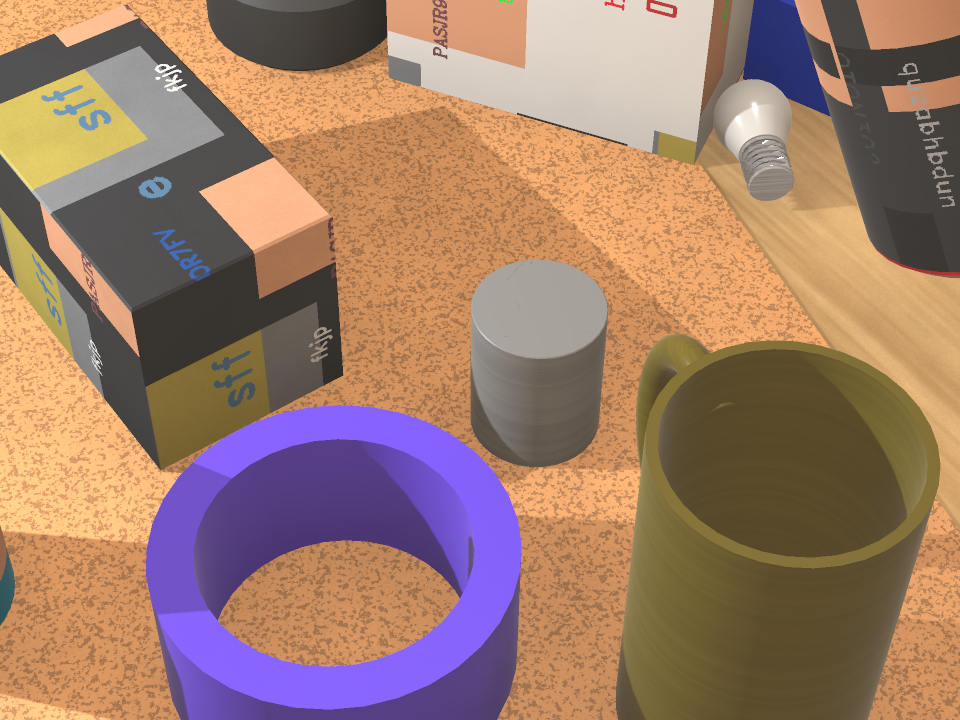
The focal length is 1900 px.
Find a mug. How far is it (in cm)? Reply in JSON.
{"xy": [779, 489], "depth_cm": 51.5}
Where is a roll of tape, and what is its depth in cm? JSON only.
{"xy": [330, 499], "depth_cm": 55.9}
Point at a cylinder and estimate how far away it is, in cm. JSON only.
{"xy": [537, 362], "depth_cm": 55.8}
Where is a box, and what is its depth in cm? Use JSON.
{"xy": [161, 237], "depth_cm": 55.8}
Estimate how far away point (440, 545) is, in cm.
55.6
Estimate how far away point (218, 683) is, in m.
0.486
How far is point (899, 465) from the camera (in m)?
0.473
